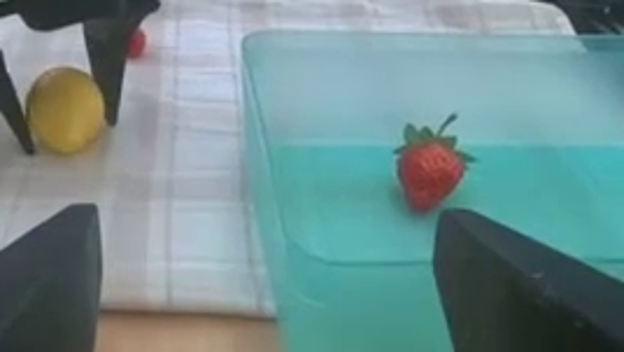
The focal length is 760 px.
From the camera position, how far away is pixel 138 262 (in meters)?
0.342

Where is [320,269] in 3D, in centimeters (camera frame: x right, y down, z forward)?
(0.2, 3.1, 26.2)

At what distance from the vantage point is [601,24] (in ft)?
1.988

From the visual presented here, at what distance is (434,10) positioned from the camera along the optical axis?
61.1 cm

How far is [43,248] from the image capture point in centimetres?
8.8

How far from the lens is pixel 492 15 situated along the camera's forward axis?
615 millimetres

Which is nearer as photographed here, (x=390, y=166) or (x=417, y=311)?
(x=417, y=311)

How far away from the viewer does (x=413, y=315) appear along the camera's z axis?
28.2 cm

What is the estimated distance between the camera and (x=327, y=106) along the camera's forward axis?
0.431m

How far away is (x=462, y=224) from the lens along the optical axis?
104mm

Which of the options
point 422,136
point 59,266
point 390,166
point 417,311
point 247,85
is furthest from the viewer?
point 390,166

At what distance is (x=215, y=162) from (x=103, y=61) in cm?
8.3

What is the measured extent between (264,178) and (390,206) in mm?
102

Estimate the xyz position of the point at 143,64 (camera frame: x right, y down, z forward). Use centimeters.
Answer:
(-11.4, -7.5, 49.6)

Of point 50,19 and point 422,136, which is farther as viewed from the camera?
point 422,136

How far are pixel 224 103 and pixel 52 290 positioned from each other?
39.0 cm

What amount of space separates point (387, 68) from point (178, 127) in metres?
0.124

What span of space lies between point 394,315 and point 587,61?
0.244m

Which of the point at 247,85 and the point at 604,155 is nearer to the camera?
the point at 247,85

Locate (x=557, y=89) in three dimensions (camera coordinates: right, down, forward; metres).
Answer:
(0.139, -0.051, 0.461)

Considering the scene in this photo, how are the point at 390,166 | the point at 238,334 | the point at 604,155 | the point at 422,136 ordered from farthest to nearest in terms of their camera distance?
the point at 604,155 > the point at 390,166 > the point at 422,136 > the point at 238,334

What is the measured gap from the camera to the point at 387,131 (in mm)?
450

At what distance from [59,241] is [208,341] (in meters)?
0.236
